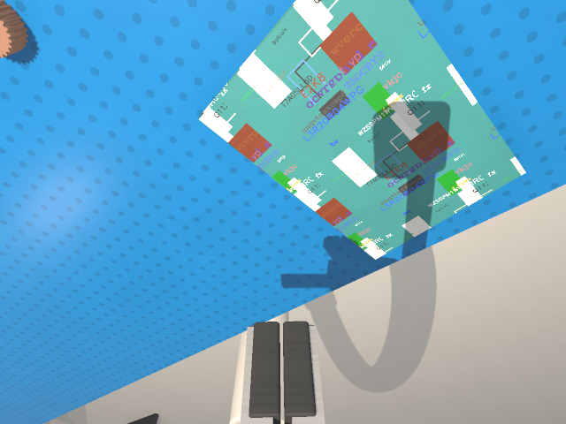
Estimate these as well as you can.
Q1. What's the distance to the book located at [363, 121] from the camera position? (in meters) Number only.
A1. 0.194

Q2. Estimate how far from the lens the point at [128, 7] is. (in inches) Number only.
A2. 6.6

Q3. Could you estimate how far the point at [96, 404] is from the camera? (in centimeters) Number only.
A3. 225.5

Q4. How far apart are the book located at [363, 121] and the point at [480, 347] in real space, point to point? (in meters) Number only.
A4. 1.897

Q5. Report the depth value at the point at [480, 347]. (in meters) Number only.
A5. 1.656

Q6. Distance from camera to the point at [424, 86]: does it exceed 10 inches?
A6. no

